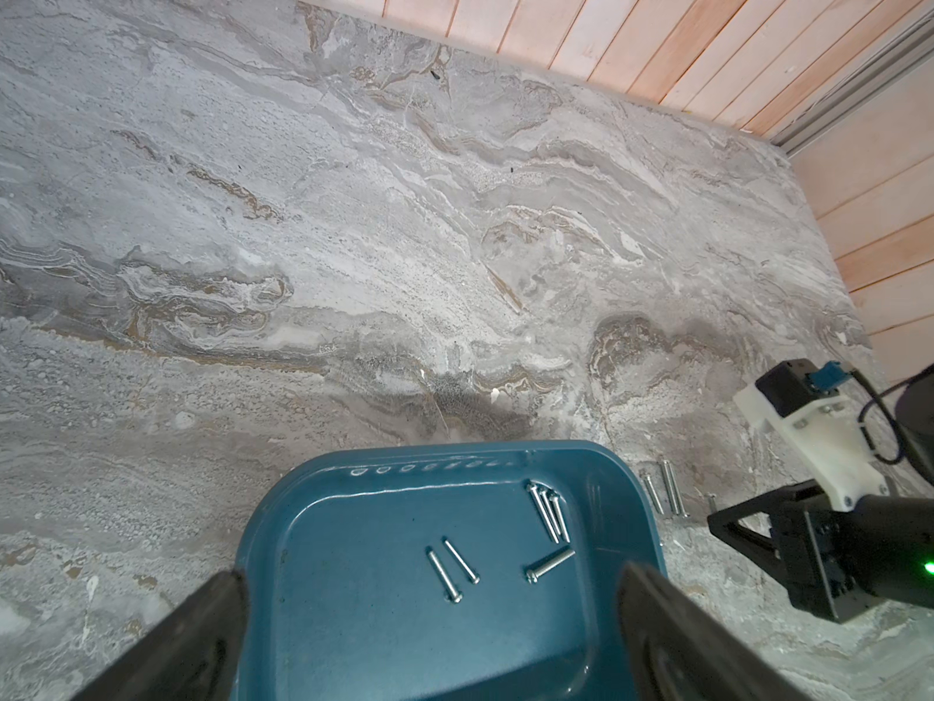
Query: sideways + vertical offset from gripper axis to the screw near column 452, row 590
Measure in centimetres.
Result: 1.3 cm right; 15.4 cm down
